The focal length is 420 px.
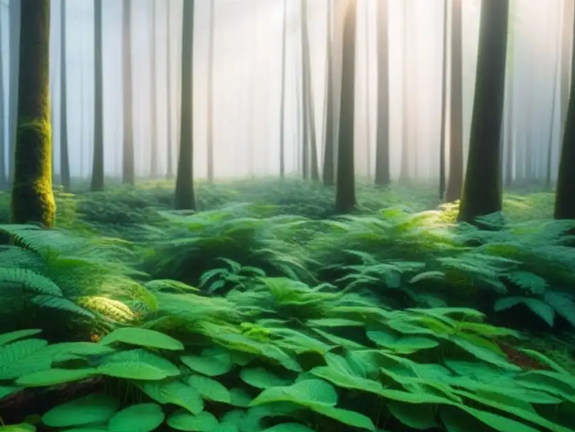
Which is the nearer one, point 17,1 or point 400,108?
point 17,1

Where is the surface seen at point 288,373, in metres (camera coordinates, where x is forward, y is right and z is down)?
(2.72, 0.01, 1.03)

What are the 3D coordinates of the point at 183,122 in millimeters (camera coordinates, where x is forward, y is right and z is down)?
(10750, -2661, -2400)

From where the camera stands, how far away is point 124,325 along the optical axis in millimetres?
2960

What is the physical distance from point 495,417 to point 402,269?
2.86 m

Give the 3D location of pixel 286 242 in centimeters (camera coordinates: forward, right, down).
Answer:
(680, -1, 44)

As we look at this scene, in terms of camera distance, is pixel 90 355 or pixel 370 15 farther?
pixel 370 15

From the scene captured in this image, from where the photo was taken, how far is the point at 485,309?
501 centimetres

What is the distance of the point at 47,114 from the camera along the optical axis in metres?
5.85

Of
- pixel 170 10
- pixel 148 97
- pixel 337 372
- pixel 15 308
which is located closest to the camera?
pixel 337 372

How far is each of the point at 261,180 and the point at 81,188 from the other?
33.9 ft

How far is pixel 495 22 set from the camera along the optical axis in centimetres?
735

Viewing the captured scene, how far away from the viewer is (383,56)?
61.5 ft

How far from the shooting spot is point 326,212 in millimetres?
11794

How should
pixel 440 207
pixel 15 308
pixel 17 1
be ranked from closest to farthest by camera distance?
1. pixel 15 308
2. pixel 440 207
3. pixel 17 1

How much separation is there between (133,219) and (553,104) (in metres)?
24.4

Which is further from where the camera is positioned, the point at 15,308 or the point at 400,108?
the point at 400,108

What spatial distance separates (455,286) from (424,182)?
24297mm

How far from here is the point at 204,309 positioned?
2.99m

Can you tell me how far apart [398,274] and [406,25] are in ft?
81.9

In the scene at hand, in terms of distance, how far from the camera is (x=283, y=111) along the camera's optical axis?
27605mm

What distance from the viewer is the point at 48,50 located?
600cm

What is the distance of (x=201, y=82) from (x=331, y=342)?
51715 millimetres
